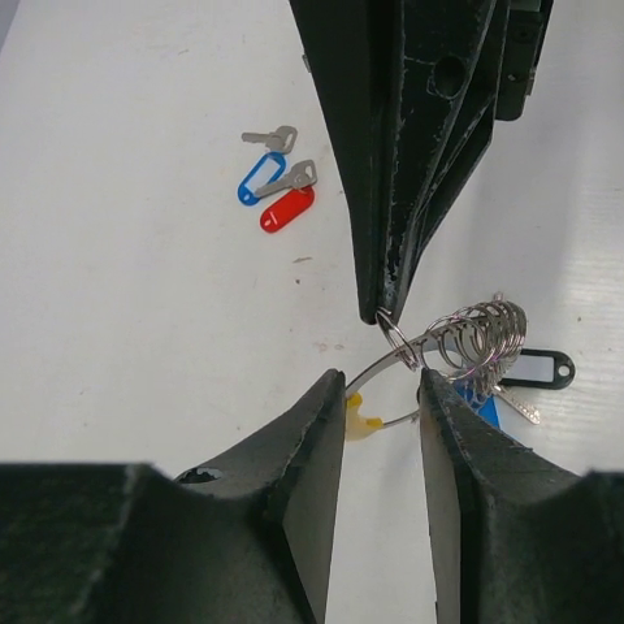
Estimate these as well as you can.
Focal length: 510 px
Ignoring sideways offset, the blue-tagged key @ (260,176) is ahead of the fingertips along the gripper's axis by 25.8 cm.
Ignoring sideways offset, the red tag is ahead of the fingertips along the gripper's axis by 22.9 cm.
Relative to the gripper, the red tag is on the left.
